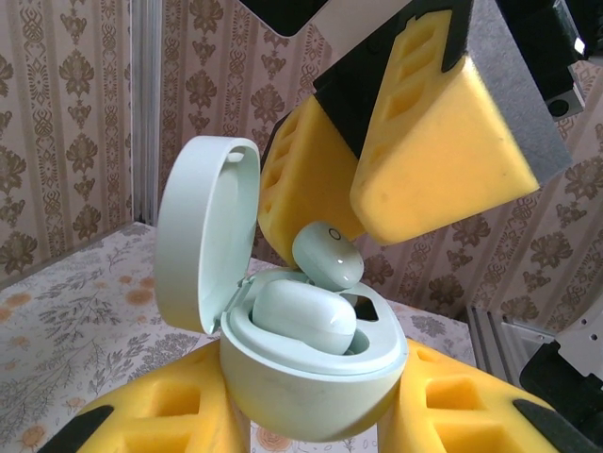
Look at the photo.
Please work out how wide the pale seated earbud at column 325, row 255 is. Tell me briefly.

It measures about 0.019 meters.

What's the distance to the hinged lid at column 205, row 178 from the camera position? Tell me briefly.

That's 0.059 meters.

Which has the larger depth value, the charging case at column 306, row 394 or the pale seated earbud at column 325, row 255? Tell me briefly.

The pale seated earbud is deeper.

Between the hinged lid at column 205, row 178 and the pale seated earbud at column 325, row 255, how far is it? Tell me briefly.

roughly 0.038 meters

